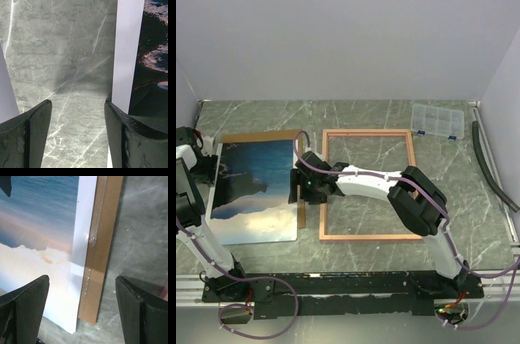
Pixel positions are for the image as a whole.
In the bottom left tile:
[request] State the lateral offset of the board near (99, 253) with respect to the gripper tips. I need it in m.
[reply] 0.017 meters to the right
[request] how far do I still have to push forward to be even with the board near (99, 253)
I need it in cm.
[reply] around 2.0 centimeters
